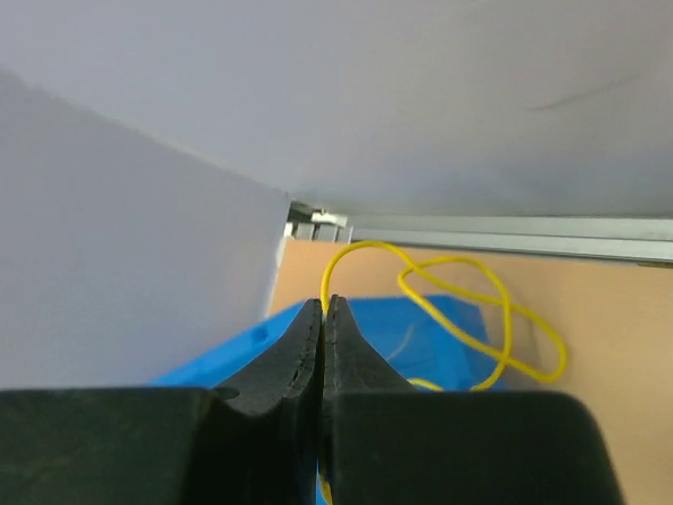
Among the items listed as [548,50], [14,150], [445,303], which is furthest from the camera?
[14,150]

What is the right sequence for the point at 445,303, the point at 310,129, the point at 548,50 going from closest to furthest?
the point at 548,50 < the point at 445,303 < the point at 310,129

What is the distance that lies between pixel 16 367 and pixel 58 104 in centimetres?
15.9

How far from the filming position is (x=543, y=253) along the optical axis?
9.80 inches

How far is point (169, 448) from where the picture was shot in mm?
32

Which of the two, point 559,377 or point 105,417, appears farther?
point 559,377

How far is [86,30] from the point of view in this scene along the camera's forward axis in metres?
0.18

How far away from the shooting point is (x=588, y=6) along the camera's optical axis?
4.35 inches

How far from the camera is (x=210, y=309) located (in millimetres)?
350

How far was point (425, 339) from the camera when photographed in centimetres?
20.0

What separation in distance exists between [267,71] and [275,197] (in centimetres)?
20.3

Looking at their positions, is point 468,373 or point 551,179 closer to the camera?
point 468,373

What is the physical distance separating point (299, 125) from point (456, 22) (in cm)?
11.3

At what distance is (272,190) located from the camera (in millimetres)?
374

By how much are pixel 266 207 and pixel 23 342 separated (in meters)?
0.19

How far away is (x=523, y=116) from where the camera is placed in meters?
0.17

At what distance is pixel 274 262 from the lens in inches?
15.38

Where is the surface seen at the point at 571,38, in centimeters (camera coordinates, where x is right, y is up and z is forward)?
(6.5, 5.9, 12.2)

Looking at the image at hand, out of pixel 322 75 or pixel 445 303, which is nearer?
pixel 322 75

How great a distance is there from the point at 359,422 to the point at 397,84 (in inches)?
6.10

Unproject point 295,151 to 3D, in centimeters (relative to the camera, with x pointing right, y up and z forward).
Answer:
(-2.5, 6.0, 26.8)

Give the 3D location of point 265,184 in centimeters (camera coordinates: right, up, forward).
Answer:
(-5.8, 5.5, 36.7)

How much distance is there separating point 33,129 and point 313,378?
26.8 centimetres
